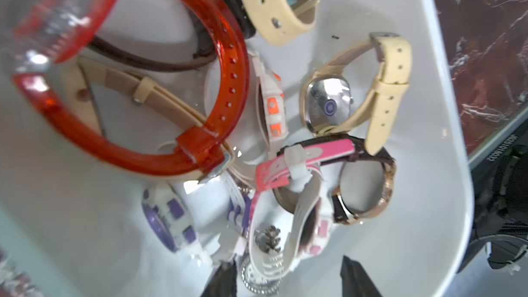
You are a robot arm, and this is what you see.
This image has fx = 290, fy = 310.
In the gripper's own frame, the beige watch at pixel [376, 110]'s up/down displacement from the approach line is 3 cm up.
Laterally, the beige watch at pixel [376, 110] lies away from the gripper tips by 4 cm to the right.
Looking down the gripper's axis, the fingertips are behind the beige watch at pixel [376, 110] by 6 cm.
